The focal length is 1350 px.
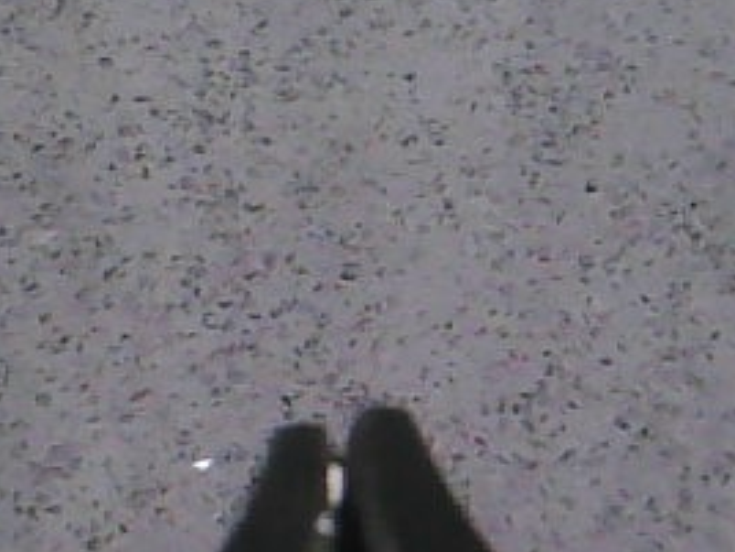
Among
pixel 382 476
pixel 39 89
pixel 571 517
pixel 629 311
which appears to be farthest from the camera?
pixel 39 89

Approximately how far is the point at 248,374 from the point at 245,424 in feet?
0.034

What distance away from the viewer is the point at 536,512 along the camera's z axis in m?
0.242

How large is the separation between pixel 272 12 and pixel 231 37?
1.2 cm

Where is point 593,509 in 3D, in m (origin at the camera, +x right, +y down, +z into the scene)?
(0.039, 0.040, 0.243)

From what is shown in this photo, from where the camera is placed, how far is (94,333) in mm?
260

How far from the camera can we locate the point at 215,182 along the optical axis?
281mm

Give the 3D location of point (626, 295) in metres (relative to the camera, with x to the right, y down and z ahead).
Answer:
(0.051, 0.004, 0.269)

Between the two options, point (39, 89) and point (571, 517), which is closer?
point (571, 517)

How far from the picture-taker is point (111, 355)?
10.11 inches

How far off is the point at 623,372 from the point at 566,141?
0.187 ft

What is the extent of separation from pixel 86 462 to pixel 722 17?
17.7 cm

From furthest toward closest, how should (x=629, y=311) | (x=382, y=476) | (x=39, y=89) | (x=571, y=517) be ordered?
(x=39, y=89) → (x=629, y=311) → (x=571, y=517) → (x=382, y=476)

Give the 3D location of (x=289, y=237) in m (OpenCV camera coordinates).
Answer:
(-0.016, -0.008, 0.274)

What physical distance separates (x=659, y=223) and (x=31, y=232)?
0.421ft

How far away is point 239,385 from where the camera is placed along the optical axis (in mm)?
254

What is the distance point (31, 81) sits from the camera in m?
0.296

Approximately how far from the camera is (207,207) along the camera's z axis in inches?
10.92

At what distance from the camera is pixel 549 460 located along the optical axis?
24.8 cm

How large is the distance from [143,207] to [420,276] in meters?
0.059

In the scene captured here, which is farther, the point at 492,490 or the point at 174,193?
the point at 174,193

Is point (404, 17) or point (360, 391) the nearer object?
point (360, 391)

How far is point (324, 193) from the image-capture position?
28.0cm
